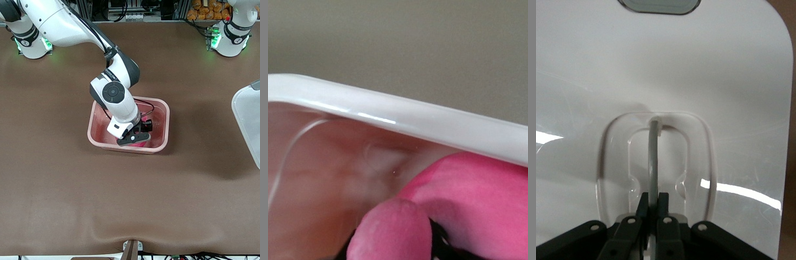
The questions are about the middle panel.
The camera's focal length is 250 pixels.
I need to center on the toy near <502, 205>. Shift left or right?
It's right for the toy near <502, 205>.
